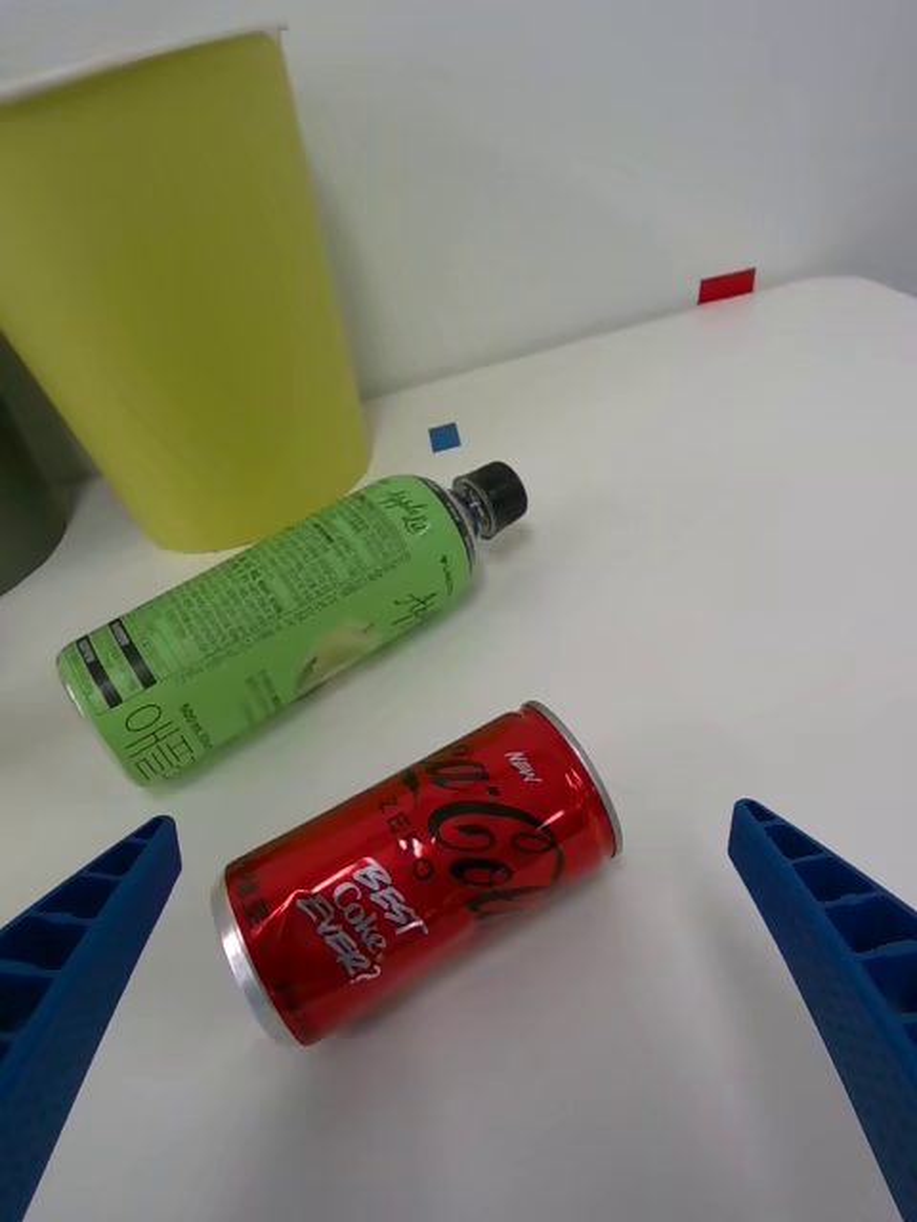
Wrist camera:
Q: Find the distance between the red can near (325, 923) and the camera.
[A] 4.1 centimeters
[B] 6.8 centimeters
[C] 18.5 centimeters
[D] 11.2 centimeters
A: C
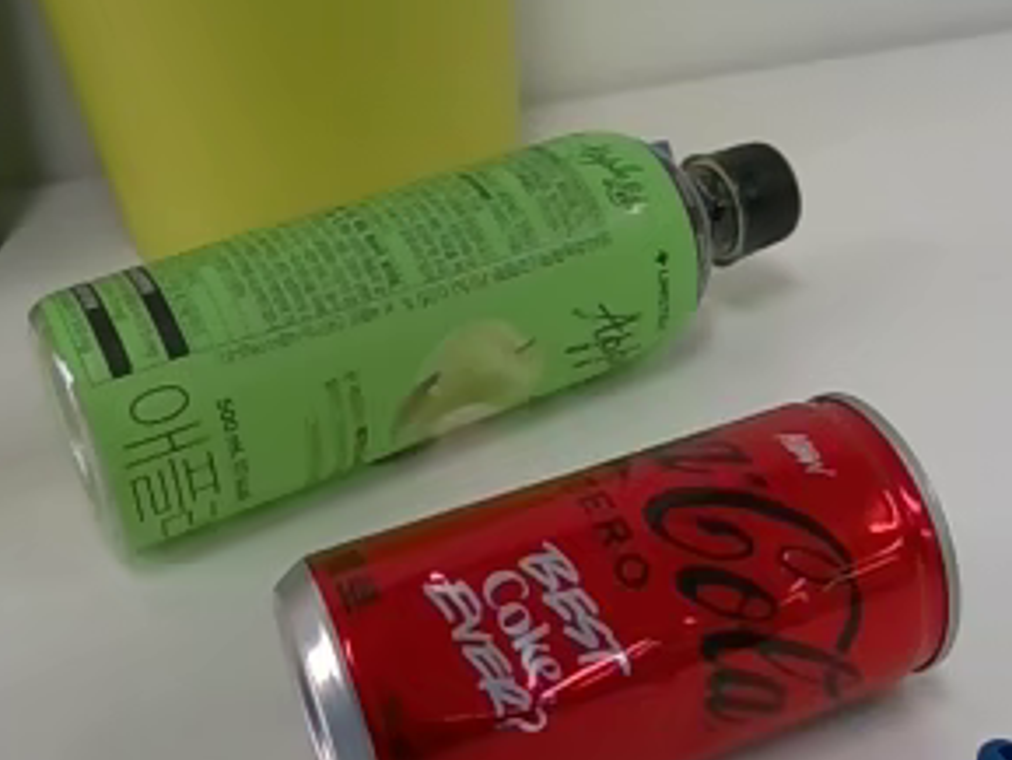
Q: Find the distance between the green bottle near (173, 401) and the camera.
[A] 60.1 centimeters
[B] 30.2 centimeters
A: B
